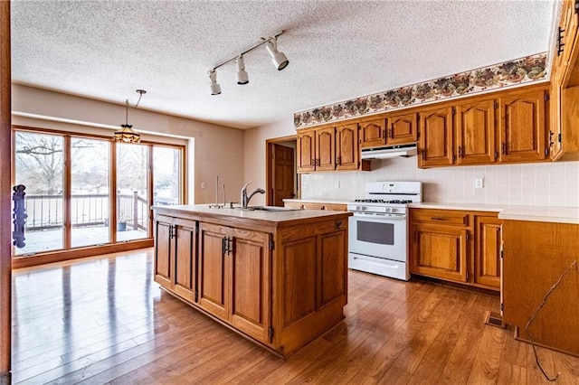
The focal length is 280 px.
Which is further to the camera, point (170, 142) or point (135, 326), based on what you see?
point (170, 142)

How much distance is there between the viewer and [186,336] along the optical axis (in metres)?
2.16

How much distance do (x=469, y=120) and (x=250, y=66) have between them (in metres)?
2.52

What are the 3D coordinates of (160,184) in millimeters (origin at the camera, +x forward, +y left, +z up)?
(5414, 2451, 146)

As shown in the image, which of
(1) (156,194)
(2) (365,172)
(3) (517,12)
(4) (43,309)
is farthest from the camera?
(1) (156,194)

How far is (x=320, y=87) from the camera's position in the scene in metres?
3.77

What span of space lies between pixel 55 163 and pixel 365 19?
4.65 meters

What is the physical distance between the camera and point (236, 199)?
6.25 m

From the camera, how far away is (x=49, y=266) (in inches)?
156

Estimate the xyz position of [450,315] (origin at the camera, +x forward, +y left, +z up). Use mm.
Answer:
(2502, -1411, -1085)

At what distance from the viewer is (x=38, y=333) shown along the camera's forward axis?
2197mm

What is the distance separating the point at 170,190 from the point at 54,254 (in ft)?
6.66

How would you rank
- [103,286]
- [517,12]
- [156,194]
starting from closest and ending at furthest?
1. [517,12]
2. [103,286]
3. [156,194]

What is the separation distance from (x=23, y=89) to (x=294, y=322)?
4.45m

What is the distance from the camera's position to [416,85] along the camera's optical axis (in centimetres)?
358

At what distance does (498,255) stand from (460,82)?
1.94 m

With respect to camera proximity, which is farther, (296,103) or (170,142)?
(170,142)

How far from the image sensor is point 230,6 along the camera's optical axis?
209 centimetres

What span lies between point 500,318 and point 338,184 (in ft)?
9.22

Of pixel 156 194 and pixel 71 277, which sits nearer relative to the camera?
pixel 71 277

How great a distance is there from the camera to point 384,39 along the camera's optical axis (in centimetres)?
252

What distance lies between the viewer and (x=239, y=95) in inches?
159

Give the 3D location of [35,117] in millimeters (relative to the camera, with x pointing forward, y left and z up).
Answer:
(3912, 3486, 1038)
